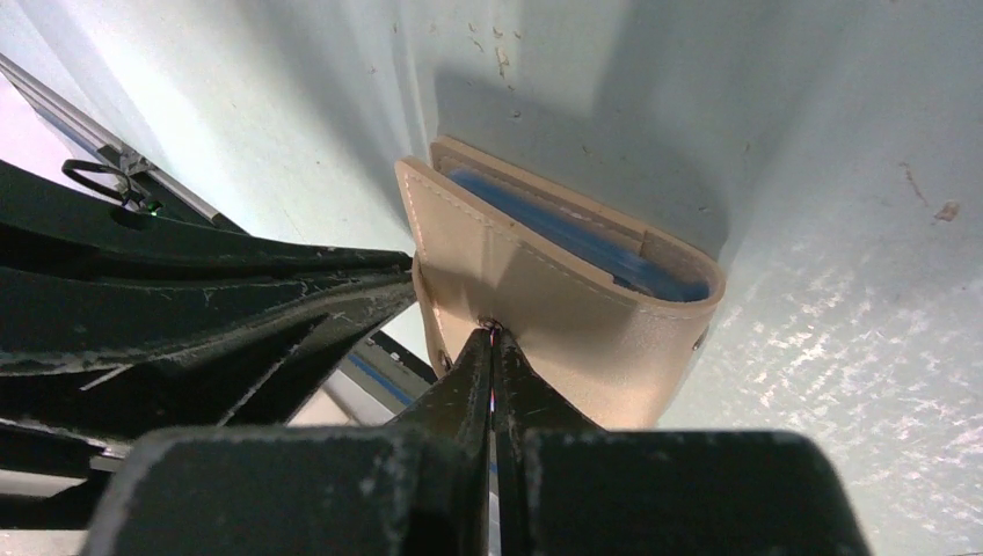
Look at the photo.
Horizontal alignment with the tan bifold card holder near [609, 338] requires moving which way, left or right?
right
